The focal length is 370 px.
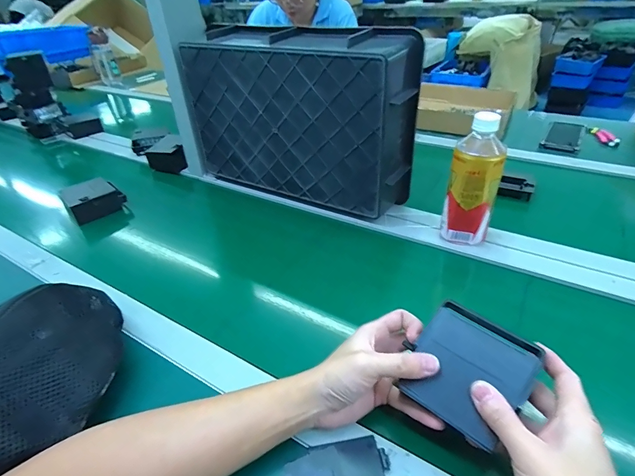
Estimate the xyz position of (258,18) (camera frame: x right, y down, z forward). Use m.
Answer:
(-0.221, -0.827, 1.394)

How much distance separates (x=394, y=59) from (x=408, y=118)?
0.324 feet

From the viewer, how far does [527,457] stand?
24.8cm

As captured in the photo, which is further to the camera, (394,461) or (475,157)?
(475,157)

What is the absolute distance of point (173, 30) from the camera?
645 millimetres

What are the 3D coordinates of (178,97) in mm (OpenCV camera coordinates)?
(-269, -274, 719)

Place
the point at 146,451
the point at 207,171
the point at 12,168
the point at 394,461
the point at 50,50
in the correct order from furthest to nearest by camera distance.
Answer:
the point at 50,50 → the point at 12,168 → the point at 207,171 → the point at 394,461 → the point at 146,451

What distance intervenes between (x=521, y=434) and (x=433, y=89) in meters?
1.084

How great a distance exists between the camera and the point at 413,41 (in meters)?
0.497

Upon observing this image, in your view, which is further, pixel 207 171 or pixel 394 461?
pixel 207 171

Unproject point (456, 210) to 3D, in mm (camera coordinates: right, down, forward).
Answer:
(195, -39, 521)

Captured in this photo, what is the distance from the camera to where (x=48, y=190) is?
1.263 meters

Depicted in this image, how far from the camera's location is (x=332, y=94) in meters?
0.519

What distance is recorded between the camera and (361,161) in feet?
1.800

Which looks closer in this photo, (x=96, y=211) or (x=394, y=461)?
(x=394, y=461)

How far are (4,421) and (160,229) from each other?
0.721m

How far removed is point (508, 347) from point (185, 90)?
66.0 centimetres

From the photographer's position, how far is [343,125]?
53.4 centimetres

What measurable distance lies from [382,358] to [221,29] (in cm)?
58.9

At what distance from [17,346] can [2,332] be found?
0.019 m

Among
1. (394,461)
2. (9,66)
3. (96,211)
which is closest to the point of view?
(394,461)

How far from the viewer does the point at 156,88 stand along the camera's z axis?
1642 mm

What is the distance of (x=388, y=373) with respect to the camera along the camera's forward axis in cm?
29.9
